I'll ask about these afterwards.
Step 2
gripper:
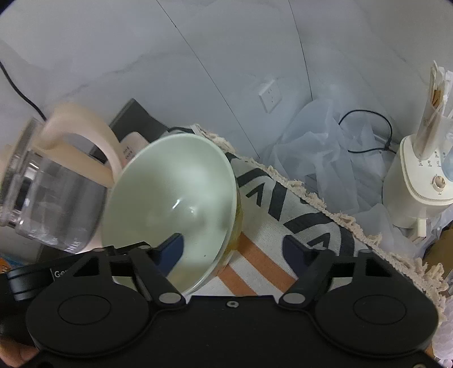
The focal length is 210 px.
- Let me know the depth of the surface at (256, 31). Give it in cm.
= 44.4
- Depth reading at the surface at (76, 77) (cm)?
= 24.6
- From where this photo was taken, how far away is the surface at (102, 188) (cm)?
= 22.8
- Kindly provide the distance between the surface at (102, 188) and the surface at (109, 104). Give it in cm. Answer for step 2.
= 19.1
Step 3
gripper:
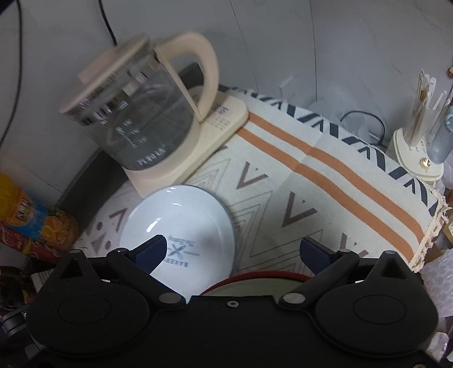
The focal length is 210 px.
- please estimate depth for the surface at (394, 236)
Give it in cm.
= 19.2
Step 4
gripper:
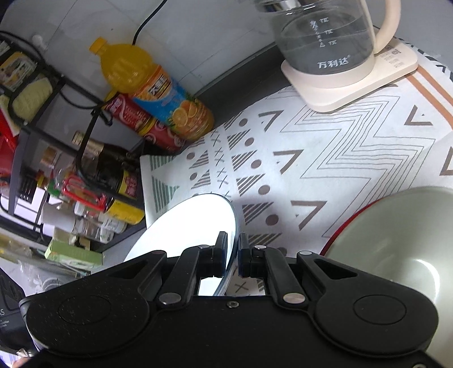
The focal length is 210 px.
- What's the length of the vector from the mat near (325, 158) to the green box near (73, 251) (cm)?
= 60.2
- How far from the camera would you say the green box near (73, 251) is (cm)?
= 42.5
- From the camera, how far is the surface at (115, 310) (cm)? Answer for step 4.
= 4.6
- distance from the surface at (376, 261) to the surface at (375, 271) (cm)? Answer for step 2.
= 0.5
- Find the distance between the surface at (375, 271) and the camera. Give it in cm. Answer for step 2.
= 7.0
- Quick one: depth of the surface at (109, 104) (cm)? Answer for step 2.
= 32.1
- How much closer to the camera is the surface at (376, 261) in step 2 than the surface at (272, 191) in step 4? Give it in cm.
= 20.1
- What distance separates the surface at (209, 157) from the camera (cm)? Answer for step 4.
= 37.0
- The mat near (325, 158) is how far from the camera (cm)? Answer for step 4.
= 24.5
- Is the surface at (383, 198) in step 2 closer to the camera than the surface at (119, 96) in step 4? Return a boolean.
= False
